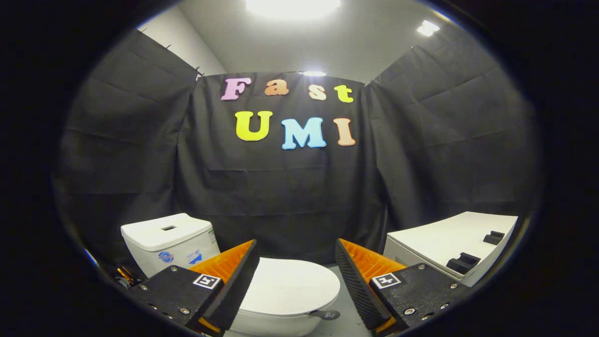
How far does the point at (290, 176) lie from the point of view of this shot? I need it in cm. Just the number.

125.6

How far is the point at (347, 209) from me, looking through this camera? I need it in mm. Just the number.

1279

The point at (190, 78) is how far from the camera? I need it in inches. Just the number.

43.9

